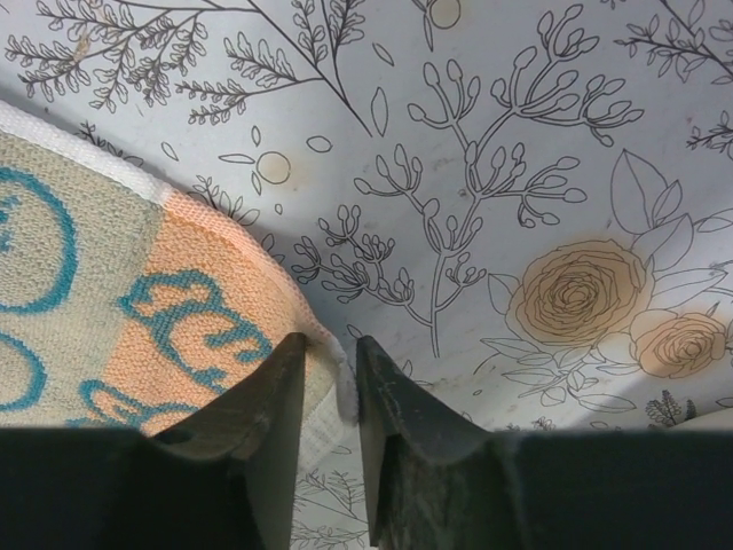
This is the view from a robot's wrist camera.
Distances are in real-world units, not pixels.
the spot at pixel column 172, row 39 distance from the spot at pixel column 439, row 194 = 0.076 metres
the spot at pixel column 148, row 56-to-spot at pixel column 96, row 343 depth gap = 0.043 metres
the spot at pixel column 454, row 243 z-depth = 0.143 metres
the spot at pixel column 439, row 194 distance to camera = 0.135 metres
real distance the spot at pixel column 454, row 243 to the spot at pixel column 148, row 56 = 0.092 metres
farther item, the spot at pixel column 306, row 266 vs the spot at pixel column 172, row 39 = the spot at pixel column 306, row 266
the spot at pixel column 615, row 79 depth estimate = 0.120 metres
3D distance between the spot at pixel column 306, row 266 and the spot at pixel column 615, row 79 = 0.092 metres
